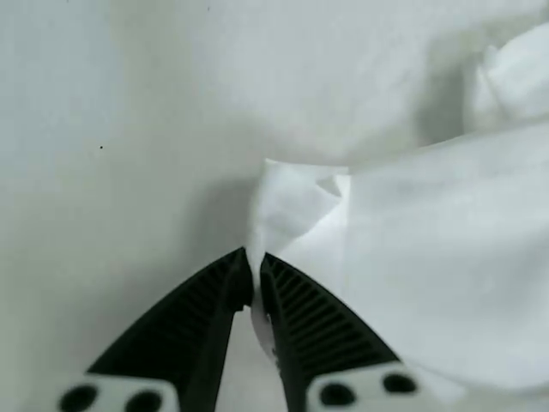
**Question:** How far away from the viewer does the white shirt at (429, 284) sit? (Unit: cm)
**Answer:** 13.7 cm

**Question:** I'd like the distance from the camera to the point at (339, 227). (Unit: cm)
**Answer:** 14.3 cm

**Question:** I'd like the distance from the camera to the point at (389, 153). (Unit: cm)
**Answer:** 14.6 cm

**Question:** depth from camera for the point at (335, 161)
(Unit: cm)
**Answer:** 15.0 cm

**Question:** Now find how far the point at (389, 153) is from the white shirt at (429, 284). (Unit: cm)
**Answer:** 5.0 cm

**Question:** distance from camera to the point at (420, 302)? (Unit: cm)
**Answer:** 13.8 cm

**Question:** Tell me if the point at (507, 39) is nearer to the camera than 30 cm. Answer yes or no.
**Answer:** yes

**Question:** More than 27 cm between the camera and the point at (252, 351)? Answer yes or no.
**Answer:** no

